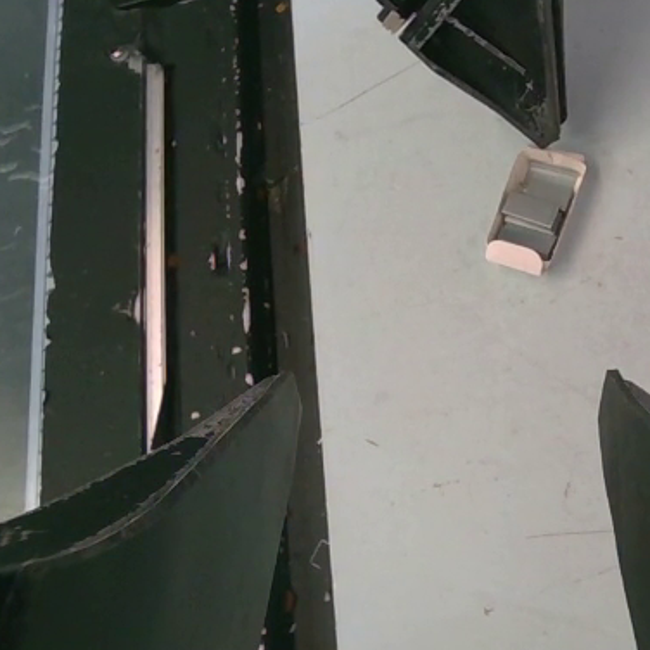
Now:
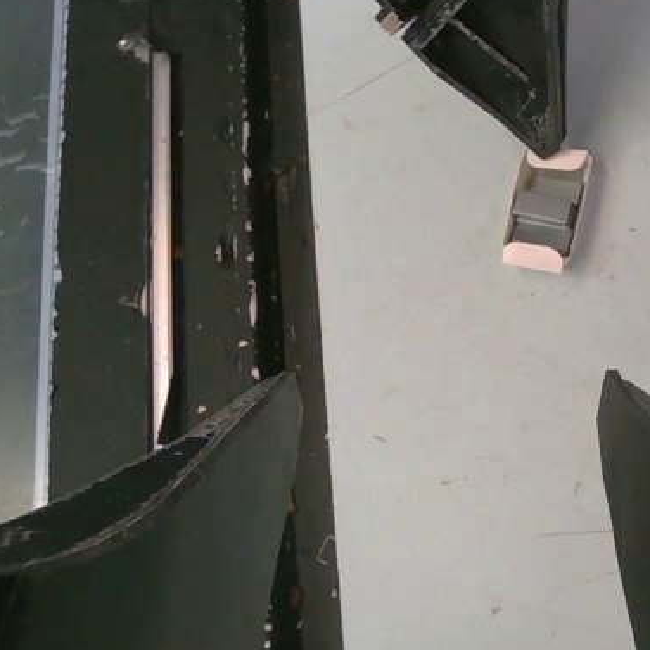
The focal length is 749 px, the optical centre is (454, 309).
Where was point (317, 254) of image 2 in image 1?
[310, 263]
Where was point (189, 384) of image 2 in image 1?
[182, 391]
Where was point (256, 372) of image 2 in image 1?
[250, 378]
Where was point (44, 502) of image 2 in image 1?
[37, 505]
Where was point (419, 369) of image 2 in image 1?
[411, 374]
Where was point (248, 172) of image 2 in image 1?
[241, 181]
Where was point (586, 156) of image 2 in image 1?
[580, 159]
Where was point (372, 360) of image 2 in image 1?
[365, 366]
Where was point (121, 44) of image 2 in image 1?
[115, 55]
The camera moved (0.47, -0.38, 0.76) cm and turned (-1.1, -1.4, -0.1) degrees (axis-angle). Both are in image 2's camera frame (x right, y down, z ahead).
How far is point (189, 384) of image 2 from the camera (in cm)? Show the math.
In image 1: (182, 391)
Lens distortion: small
Without the rotation = (182, 391) rotated by (1.1, 1.4, 0.1) degrees = (203, 375)
Disparity in x = 203 - 189 = 14 px
Pixels from centre = 203 - 454 = -251 px
Depth = (focal length · move right - pixels from centre · move ahead) / disparity = (749 · 0.47 - (-251) · 0.76) / 14 = (352.03 - (-190.76)) / 14 = 542.79 / 14 = 38.8 cm
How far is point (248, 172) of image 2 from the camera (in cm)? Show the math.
In image 1: (241, 181)
Lens distortion: small
Without the rotation = (241, 181) rotated by (1.1, 1.4, 0.1) degrees = (260, 167)
Disparity in x = 260 - 248 = 12 px
Pixels from centre = 260 - 454 = -194 px
Depth = (focal length · move right - pixels from centre · move ahead) / disparity = (749 · 0.47 - (-194) · 0.76) / 12 = (352.03 - (-147.44)) / 12 = 499.47 / 12 = 41.6 cm
